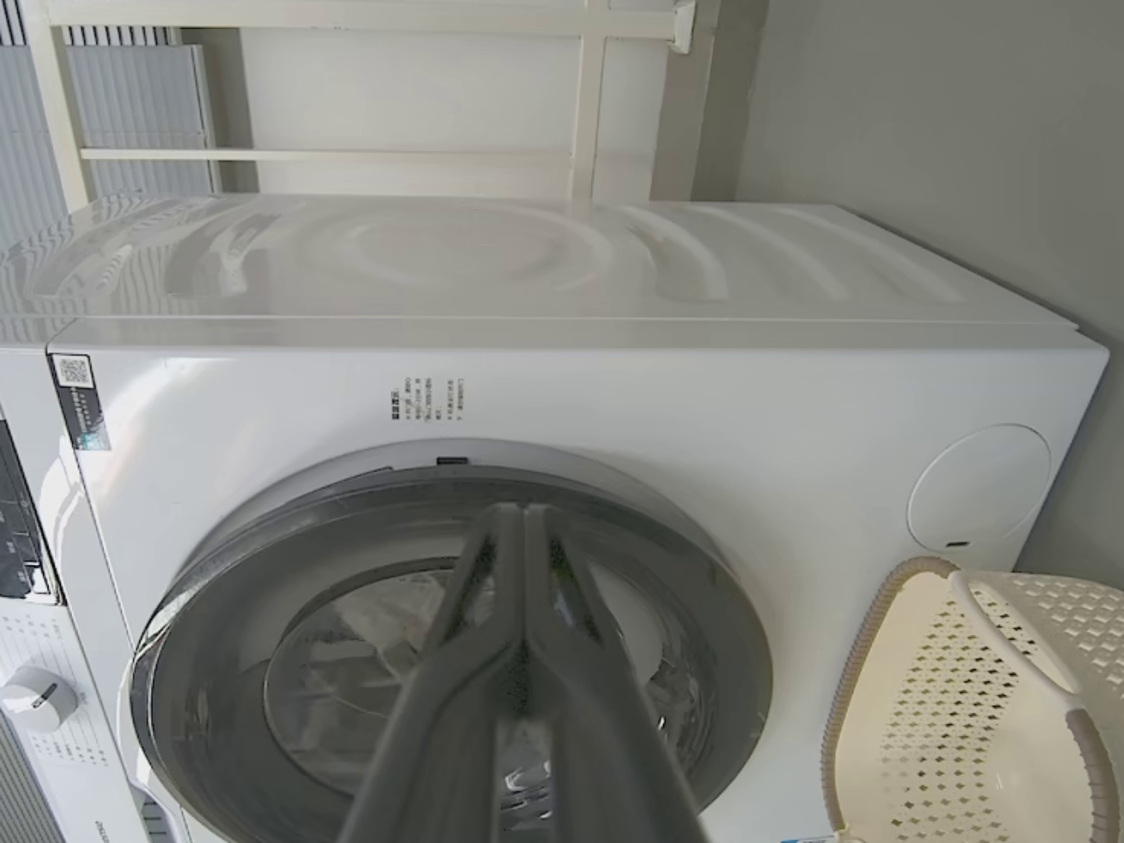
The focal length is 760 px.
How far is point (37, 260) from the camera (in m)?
0.567
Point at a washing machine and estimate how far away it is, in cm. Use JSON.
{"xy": [226, 396], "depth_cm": 44.4}
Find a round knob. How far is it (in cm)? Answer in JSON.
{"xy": [35, 698], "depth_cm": 54.5}
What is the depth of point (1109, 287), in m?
0.487
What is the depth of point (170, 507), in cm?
47.8
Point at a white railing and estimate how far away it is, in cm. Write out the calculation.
Location: (593, 22)
Edge pixels: (26, 33), (691, 33)
Apparent size = 691 - 26 = 665 px
Physical size ≈ 86.2 cm
Distance = focal length * physical size / apparent size = 760 * 86.2 / 665 = 98.5 cm
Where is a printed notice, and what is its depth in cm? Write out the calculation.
Location: (429, 396)
Edge pixels: (390, 399), (465, 399)
Apparent size = 465 - 390 = 75 px
Physical size ≈ 4.5 cm
Distance = focal length * physical size / apparent size = 760 * 4.5 / 75 = 45.6 cm
